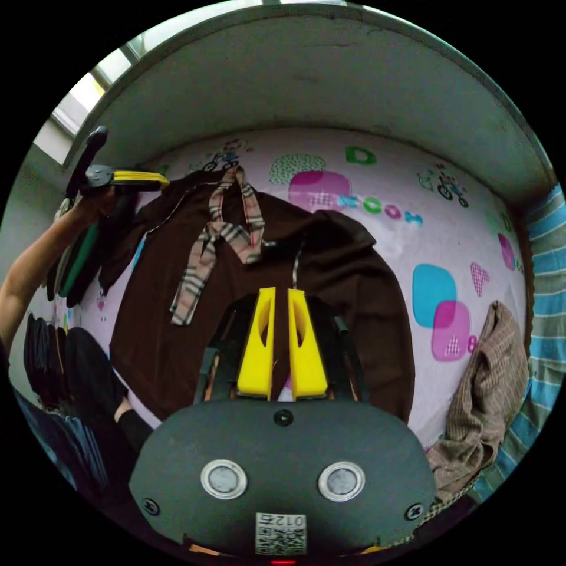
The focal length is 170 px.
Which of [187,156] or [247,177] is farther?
[187,156]

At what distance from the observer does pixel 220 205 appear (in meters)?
0.323

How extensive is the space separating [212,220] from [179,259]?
0.363 ft

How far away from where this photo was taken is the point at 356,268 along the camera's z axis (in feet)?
0.826

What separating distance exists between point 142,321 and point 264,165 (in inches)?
18.82

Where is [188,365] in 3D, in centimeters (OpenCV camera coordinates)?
(-18.3, 14.8, 26.4)

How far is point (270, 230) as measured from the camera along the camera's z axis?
0.962 ft

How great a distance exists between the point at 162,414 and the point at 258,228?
0.470m

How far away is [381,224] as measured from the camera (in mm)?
272

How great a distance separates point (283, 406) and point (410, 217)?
1.281 ft

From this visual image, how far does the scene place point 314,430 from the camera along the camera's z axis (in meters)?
0.039

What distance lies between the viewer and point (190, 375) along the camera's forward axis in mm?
260

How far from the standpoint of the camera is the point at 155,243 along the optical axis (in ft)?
1.100

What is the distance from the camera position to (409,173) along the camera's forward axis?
0.287 m

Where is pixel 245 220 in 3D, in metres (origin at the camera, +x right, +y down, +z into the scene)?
(-0.076, -0.134, 0.307)

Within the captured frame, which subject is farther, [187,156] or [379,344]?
[187,156]

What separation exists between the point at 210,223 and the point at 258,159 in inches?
8.44

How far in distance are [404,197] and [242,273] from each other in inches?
15.10

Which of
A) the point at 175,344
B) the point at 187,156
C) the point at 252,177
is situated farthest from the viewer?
the point at 187,156

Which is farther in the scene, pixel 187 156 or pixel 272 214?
pixel 187 156

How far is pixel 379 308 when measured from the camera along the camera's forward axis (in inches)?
9.50

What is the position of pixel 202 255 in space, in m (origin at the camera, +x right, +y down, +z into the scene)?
(-0.162, -0.064, 0.303)

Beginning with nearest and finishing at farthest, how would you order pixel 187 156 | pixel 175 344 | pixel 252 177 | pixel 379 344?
pixel 379 344, pixel 175 344, pixel 252 177, pixel 187 156
